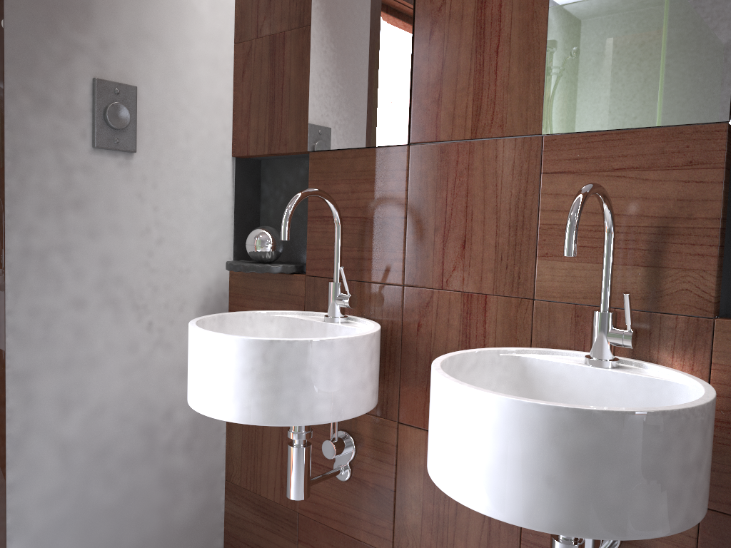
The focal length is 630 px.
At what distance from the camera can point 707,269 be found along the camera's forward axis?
104 cm

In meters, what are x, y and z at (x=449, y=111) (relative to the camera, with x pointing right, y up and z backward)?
(0.18, 0.35, -1.35)

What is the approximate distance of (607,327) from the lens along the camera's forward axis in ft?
3.56

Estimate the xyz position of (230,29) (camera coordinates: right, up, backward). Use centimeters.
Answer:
(-38, 69, -178)

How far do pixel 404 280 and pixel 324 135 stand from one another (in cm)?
43

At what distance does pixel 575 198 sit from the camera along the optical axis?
97cm

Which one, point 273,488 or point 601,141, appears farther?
point 273,488

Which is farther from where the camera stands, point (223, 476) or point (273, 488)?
point (223, 476)

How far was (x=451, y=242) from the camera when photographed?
1354 mm

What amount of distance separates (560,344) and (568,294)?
0.10 meters

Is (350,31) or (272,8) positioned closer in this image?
(350,31)

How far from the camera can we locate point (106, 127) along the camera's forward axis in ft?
4.97

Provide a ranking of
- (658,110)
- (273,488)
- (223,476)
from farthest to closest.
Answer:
1. (223,476)
2. (273,488)
3. (658,110)

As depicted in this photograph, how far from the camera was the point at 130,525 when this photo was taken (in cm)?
166

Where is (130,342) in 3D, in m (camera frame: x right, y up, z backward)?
(-0.60, -0.17, -1.62)

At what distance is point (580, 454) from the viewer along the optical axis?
79 cm

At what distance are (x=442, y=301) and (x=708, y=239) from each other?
1.75 feet

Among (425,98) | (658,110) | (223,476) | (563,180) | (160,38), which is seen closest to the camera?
(658,110)

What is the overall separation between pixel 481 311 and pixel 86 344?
37.2 inches

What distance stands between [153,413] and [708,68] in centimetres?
148

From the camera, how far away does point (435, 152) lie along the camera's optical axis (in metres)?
1.37

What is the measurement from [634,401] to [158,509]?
4.21ft

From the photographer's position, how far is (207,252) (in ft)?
5.83
